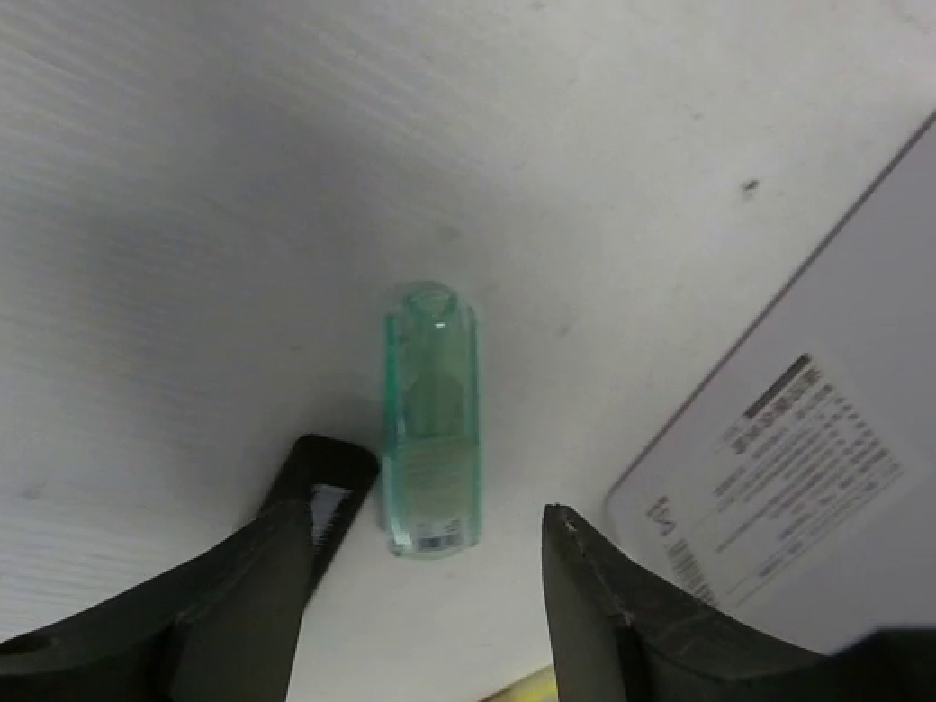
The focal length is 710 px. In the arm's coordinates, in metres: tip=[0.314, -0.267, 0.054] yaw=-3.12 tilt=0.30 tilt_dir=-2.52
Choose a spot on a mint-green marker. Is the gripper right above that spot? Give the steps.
Mint-green marker: at (427, 418)
Spot straight below the gripper: (395, 422)
Offset right in the image ≈ 0.007 m
Offset up in the image ≈ 0.001 m
Image right, in the arm's axes = (cos(yaw), sin(yaw)) = (cos(-3.12), sin(-3.12)) = (-1.000, -0.022)
Image up, in the arm's axes = (-sin(yaw), cos(yaw)) = (0.022, -1.000)
Move = offset right × image right + offset up × image up = 0.007 × (-1.000, -0.022) + 0.001 × (0.022, -1.000) = (-0.007, -0.001) m
Goal = tip + move = (0.314, -0.267) + (-0.007, -0.001) = (0.307, -0.268) m
Length of the move = √((-0.007)² + (-0.001)²) = 0.007 m
Lined up (within 0.02 m)? 0.007 < 0.02, so yes
